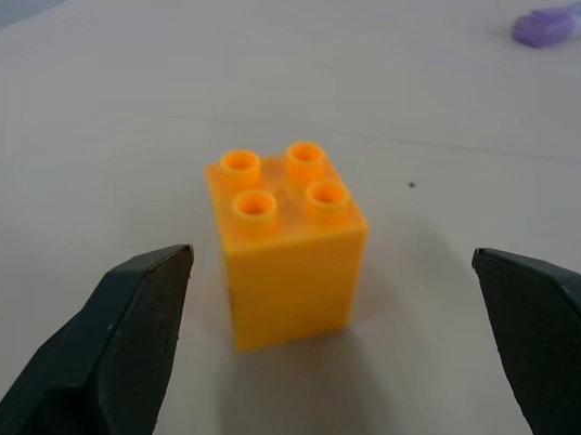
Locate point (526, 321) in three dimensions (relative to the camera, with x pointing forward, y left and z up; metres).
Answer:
(0.077, -0.044, -0.020)

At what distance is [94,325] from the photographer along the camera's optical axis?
0.063 metres

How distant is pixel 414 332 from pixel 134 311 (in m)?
0.081

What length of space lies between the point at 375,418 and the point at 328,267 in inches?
1.50

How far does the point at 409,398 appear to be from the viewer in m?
0.104

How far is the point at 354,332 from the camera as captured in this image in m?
0.120

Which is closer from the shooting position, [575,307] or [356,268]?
[575,307]

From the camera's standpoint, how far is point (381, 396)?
0.345 ft

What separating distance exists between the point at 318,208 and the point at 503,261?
42mm

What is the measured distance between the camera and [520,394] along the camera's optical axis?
0.257ft

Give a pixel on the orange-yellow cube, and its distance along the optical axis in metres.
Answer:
(287, 239), 0.097 metres

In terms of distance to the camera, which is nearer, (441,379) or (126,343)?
(126,343)

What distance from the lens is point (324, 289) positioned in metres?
0.110

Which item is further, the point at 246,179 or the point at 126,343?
the point at 246,179

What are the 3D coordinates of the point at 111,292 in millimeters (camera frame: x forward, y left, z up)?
(69, 29, -12)

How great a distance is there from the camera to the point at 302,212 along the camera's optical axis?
104mm

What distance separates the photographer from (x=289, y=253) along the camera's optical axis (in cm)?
9.9

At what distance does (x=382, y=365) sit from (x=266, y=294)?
0.122ft
